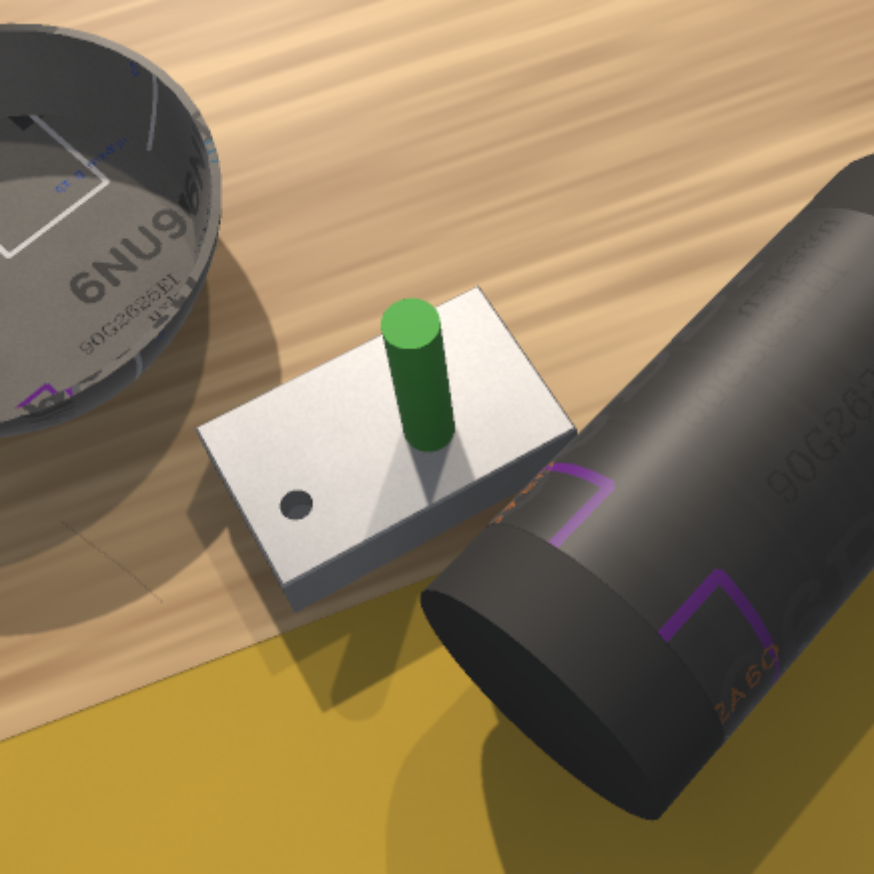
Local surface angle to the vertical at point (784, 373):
86 degrees
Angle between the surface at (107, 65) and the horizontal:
72 degrees
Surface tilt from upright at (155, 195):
90 degrees
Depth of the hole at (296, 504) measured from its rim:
0.7 cm
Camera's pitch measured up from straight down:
27 degrees
